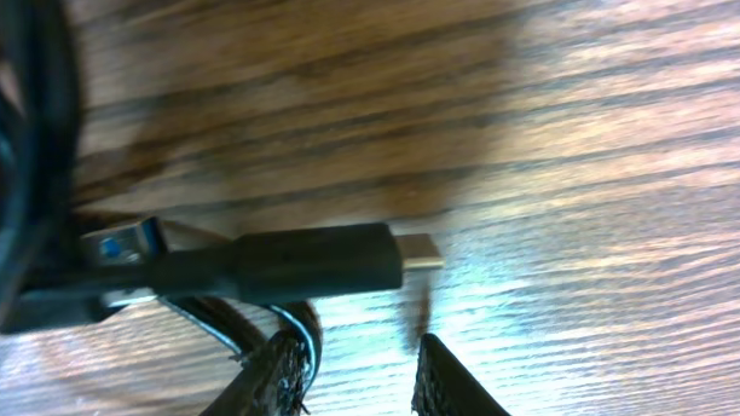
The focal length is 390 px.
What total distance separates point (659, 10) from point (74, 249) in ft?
0.384

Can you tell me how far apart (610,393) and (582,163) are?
0.257ft

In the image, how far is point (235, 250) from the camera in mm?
74

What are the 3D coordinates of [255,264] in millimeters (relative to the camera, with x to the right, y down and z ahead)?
(-21, 10, 72)

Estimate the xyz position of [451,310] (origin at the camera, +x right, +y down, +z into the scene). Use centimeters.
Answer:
(2.0, 2.5, 9.5)

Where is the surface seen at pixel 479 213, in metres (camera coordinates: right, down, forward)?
(0.023, 0.001, 0.082)

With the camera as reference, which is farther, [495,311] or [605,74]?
[495,311]

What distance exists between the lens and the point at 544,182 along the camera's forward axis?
7.9 cm

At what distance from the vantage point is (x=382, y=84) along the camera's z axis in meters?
0.068

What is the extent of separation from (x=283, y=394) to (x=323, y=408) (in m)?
0.047

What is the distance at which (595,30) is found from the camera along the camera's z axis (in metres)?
0.065

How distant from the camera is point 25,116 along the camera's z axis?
6.7 centimetres

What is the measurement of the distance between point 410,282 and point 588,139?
0.154 feet

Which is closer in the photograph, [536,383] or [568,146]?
[568,146]

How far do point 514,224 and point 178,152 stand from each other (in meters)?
0.069

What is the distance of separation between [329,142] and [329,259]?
22mm

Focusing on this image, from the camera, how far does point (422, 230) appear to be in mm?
84

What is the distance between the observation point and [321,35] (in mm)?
64

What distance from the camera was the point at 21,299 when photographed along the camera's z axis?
78 millimetres

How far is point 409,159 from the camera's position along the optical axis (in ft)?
0.247

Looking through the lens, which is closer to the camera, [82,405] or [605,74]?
[605,74]
